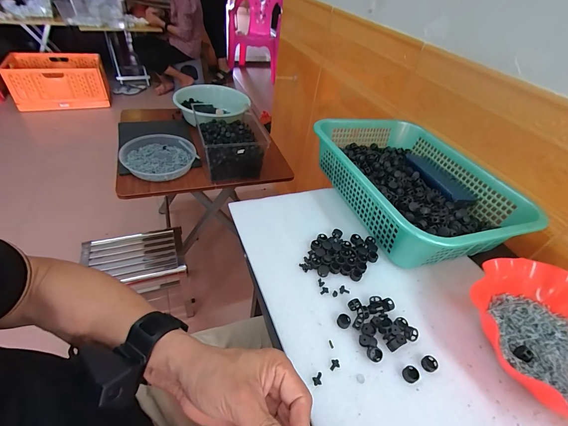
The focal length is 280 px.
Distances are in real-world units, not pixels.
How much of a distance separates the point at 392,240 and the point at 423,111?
0.457 metres

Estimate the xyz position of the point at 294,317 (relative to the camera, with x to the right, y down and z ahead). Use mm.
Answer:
(14, 141, 380)

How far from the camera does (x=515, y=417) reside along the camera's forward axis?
1.064ft

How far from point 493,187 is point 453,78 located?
265 mm

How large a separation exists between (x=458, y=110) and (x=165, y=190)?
0.823 m

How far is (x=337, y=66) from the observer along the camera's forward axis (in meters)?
1.281

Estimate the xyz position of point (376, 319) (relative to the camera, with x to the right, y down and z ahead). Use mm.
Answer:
(126, 145, 385)

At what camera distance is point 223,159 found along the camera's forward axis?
2.939ft

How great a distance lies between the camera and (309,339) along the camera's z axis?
1.176ft

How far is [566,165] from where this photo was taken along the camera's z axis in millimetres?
463

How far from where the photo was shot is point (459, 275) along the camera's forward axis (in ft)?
1.576

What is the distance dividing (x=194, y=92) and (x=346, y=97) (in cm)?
70.1

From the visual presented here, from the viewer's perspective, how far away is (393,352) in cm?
36.0

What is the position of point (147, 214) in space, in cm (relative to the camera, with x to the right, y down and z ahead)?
(-88.1, 1.1, 182.3)

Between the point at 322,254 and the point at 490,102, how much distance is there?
46.5 cm

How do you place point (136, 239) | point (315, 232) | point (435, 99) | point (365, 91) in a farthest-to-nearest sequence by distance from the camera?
point (365, 91) → point (136, 239) → point (435, 99) → point (315, 232)

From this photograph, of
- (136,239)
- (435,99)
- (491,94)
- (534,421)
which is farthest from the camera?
(136,239)

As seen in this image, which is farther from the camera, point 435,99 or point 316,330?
point 435,99

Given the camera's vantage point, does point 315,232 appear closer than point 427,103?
Yes

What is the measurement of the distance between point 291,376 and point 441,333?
0.259 m

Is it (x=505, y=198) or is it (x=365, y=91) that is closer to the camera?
(x=505, y=198)

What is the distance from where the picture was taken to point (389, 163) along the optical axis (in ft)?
2.011

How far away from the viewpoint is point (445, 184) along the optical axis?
629 millimetres
